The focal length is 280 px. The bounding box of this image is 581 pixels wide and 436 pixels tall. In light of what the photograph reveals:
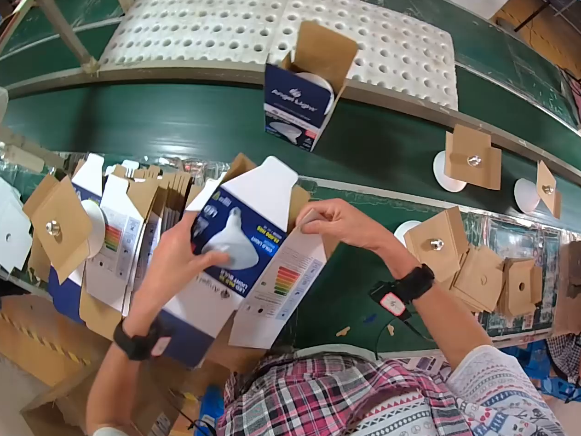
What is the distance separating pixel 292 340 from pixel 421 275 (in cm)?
36.7

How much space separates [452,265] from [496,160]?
0.298 meters

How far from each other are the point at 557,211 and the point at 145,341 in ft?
3.484

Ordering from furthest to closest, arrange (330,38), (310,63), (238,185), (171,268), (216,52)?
1. (216,52)
2. (310,63)
3. (330,38)
4. (238,185)
5. (171,268)

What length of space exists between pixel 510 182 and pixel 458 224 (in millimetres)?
371

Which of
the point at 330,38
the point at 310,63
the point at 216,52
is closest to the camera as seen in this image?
the point at 330,38

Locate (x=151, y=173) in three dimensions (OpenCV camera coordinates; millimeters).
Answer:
(-327, -104, 602)

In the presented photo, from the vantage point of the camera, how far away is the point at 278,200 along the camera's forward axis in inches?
15.56

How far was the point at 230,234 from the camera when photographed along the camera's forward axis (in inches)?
15.38

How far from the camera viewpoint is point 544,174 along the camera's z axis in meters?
0.588

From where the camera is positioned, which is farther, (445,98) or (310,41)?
(445,98)

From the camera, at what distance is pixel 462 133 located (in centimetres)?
57.7

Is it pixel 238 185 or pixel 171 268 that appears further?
pixel 238 185

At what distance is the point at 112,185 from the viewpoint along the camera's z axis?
49.2 cm

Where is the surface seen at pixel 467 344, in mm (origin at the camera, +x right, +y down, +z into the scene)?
(239, 177, 308)

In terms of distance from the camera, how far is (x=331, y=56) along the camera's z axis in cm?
47.1

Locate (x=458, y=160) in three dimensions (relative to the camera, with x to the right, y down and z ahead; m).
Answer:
(0.393, -0.140, 0.577)

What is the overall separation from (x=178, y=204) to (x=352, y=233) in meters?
0.404

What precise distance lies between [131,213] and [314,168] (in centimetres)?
42.0

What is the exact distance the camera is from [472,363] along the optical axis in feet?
0.851

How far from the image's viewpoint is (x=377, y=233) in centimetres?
38.3

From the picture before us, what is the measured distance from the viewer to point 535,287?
58.8cm
